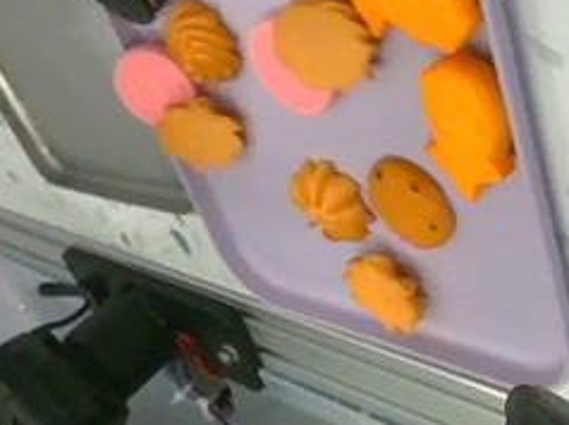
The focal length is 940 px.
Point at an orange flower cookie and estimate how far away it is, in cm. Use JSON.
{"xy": [386, 292], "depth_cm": 42.9}
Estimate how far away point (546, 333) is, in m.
0.390
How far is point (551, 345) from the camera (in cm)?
39.3
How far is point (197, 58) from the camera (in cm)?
41.1
